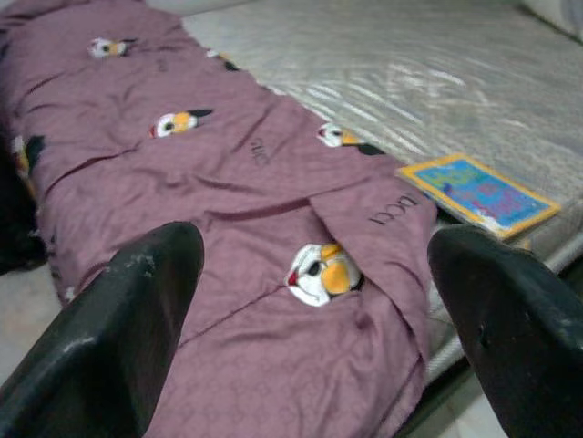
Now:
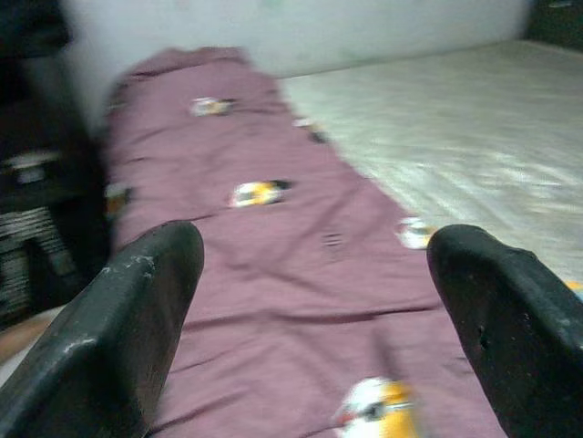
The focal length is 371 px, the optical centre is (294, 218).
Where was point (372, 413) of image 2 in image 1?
[314, 268]
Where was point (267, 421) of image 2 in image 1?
[226, 294]
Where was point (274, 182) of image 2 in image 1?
[193, 111]
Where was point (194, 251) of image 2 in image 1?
on the gripper
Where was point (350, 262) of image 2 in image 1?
[278, 165]
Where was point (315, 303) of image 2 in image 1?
[252, 201]
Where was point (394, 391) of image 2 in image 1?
[330, 250]
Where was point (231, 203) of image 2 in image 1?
[155, 134]
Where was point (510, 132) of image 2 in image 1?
[405, 47]
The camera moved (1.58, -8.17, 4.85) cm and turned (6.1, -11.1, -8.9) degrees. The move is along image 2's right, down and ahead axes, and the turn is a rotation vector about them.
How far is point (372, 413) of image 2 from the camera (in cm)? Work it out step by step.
Same point in image 1: (314, 268)
Lens distortion: small
Without the rotation = (314, 268) rotated by (-6.1, 11.1, 8.9) degrees = (377, 319)
Disparity in y = 319 - 413 = -94 px
Pixels from centre = 319 - 218 = 101 px
Depth = (focal length · move down - pixels from centre · move ahead) / disparity = (371 · (-8.17) - 101 · 4.85) / (-94) = (-3031.07 - 489.85) / (-94) = -3520.92 / (-94) = 37.5 cm
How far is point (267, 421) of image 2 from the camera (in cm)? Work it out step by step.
Same point in image 1: (226, 294)
Lens distortion: small
Without the rotation = (226, 294) rotated by (-6.1, 11.1, 8.9) degrees = (284, 328)
Disparity in y = 328 - 421 = -93 px
Pixels from centre = 328 - 218 = 110 px
Depth = (focal length · move down - pixels from centre · move ahead) / disparity = (371 · (-8.17) - 110 · 4.85) / (-93) = (-3031.07 - 533.5) / (-93) = -3564.57 / (-93) = 38.3 cm
